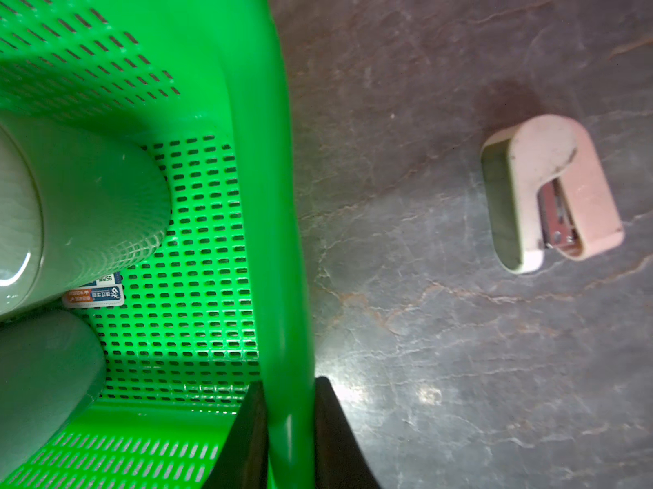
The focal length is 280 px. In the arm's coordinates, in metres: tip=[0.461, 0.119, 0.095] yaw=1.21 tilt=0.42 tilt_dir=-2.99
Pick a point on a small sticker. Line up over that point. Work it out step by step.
Small sticker: at (99, 292)
Where the gripper would land: (288, 397)
Error right in the picture ~ -0.152 m
Error up in the picture ~ 0.006 m
Picture right, in the arm's axes = (cos(yaw), sin(yaw)) = (cos(1.21), sin(1.21)) = (0.353, 0.936)
Picture up, in the arm's axes = (-sin(yaw), cos(yaw)) = (-0.936, 0.353)
Move = error right * picture right + error up * picture up = -0.152 * (0.353, 0.936) + 0.006 * (-0.936, 0.353) = (-0.059, -0.140) m
Goal = tip + move = (0.461, 0.119) + (-0.059, -0.140) = (0.402, -0.021) m
Length of the move = sqrt((-0.059)**2 + (-0.140)**2) = 0.152 m
Lined up to begin with (within 0.02 m)? 0.152 >= 0.02, so no
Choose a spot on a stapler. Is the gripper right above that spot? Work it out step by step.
Stapler: at (551, 206)
Where the gripper would land: (288, 397)
Error right in the picture ~ 0.109 m
Error up in the picture ~ 0.062 m
Picture right, in the arm's axes = (cos(yaw), sin(yaw)) = (cos(1.21), sin(1.21)) = (0.353, 0.936)
Picture up, in the arm's axes = (-sin(yaw), cos(yaw)) = (-0.936, 0.353)
Move = error right * picture right + error up * picture up = 0.109 * (0.353, 0.936) + 0.062 * (-0.936, 0.353) = (-0.020, 0.124) m
Goal = tip + move = (0.461, 0.119) + (-0.020, 0.124) = (0.441, 0.243) m
Length of the move = sqrt((-0.020)**2 + 0.124**2) = 0.126 m
Lined up (within 0.02 m)? 0.126 >= 0.02, so no
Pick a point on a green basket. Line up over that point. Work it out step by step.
Green basket: at (165, 75)
Where the gripper would land: (288, 397)
Error right in the picture ~ -0.066 m
Error up in the picture ~ 0.118 m
Picture right, in the arm's axes = (cos(yaw), sin(yaw)) = (cos(1.21), sin(1.21)) = (0.353, 0.936)
Picture up, in the arm's axes = (-sin(yaw), cos(yaw)) = (-0.936, 0.353)
Move = error right * picture right + error up * picture up = -0.066 * (0.353, 0.936) + 0.118 * (-0.936, 0.353) = (-0.134, -0.020) m
Goal = tip + move = (0.461, 0.119) + (-0.134, -0.020) = (0.327, 0.099) m
Length of the move = sqrt((-0.134)**2 + (-0.020)**2) = 0.135 m
Lined up to begin with (within 0.02 m)? 0.135 >= 0.02, so no
